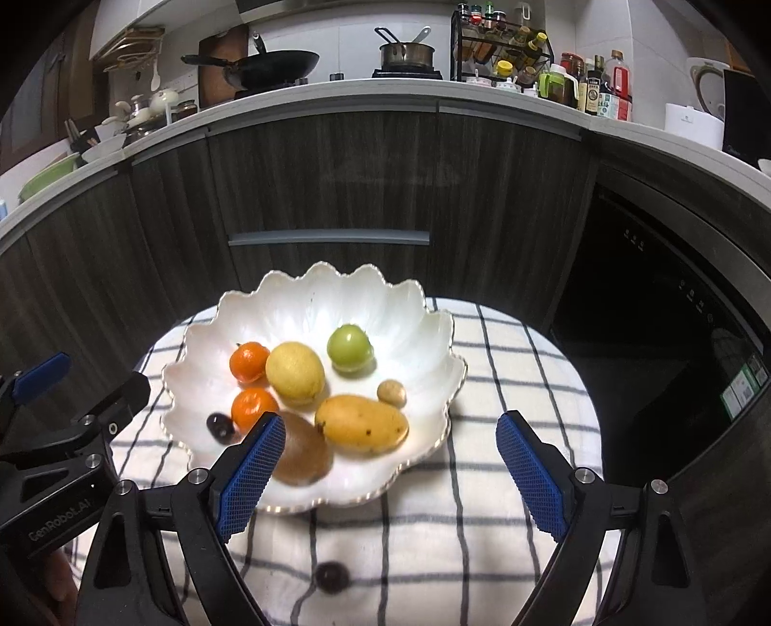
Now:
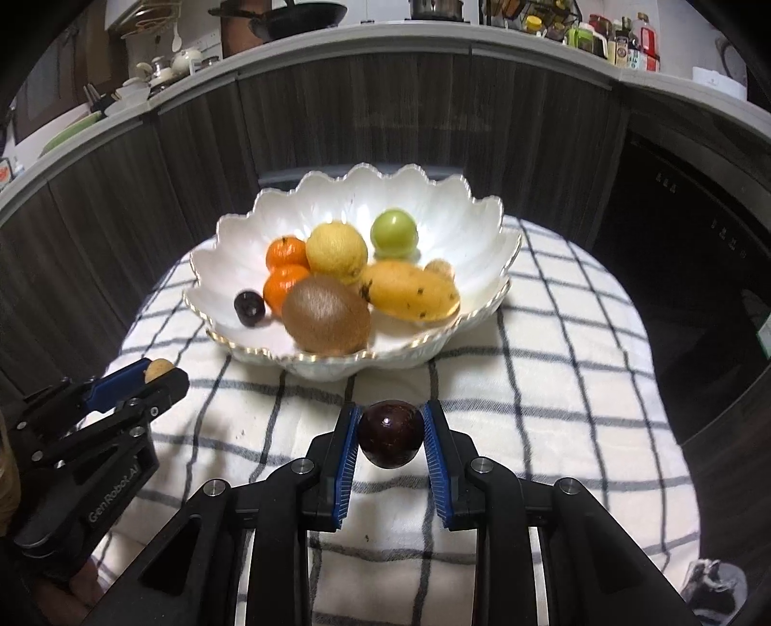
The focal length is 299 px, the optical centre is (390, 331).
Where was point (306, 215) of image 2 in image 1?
[268, 317]
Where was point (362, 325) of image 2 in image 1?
[318, 461]
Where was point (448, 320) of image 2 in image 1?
[397, 449]
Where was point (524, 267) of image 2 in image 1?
[478, 369]
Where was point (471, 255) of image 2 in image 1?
[423, 370]
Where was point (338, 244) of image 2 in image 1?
[297, 373]
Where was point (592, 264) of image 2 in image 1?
[550, 351]
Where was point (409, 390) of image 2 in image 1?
[363, 507]
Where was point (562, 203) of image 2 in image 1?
[529, 260]
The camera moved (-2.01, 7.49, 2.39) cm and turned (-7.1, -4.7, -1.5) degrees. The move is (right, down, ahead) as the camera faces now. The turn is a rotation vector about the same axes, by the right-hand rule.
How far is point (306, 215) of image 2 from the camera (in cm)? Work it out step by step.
In image 1: (268, 317)
Lens distortion: too large to triangulate
Depth ≈ 32.9 cm
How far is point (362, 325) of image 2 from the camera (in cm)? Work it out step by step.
In image 1: (318, 461)
Lens distortion: too large to triangulate
Depth ≈ 19.8 cm
